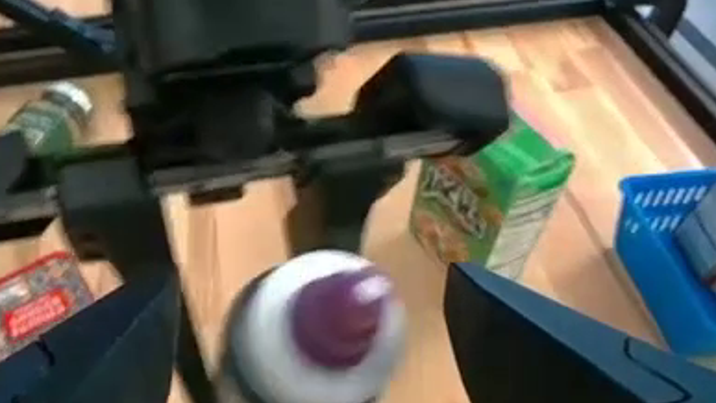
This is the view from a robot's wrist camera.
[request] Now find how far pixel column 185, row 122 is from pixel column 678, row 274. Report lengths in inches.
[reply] 12
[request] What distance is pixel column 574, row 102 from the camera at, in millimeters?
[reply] 550
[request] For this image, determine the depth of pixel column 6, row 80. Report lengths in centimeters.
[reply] 52
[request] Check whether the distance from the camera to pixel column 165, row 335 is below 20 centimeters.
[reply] yep
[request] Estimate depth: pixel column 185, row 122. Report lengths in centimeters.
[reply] 17
